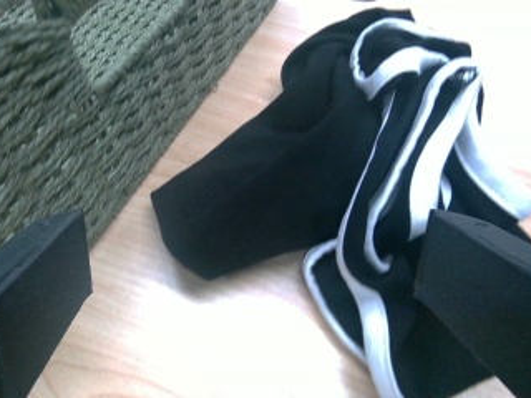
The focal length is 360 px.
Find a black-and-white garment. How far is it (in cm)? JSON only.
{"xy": [357, 155], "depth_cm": 15.9}
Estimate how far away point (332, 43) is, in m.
0.209
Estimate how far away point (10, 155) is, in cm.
12.6
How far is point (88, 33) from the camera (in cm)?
28.9
